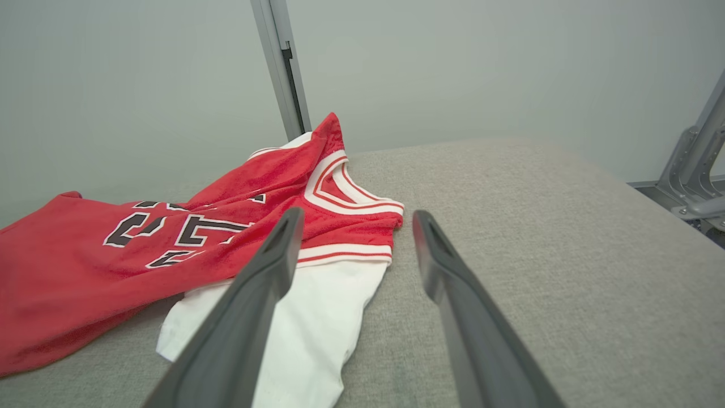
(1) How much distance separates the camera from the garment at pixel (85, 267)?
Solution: Looks like 8.5 in.
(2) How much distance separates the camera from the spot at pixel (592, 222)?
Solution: Looks like 9.4 in.
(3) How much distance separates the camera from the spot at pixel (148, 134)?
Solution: Looks like 26.1 in.
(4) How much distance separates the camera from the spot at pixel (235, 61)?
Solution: Looks like 23.0 in.
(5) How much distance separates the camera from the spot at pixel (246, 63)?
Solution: Looks like 23.2 in.
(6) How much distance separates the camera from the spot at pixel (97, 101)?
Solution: Looks like 24.2 in.
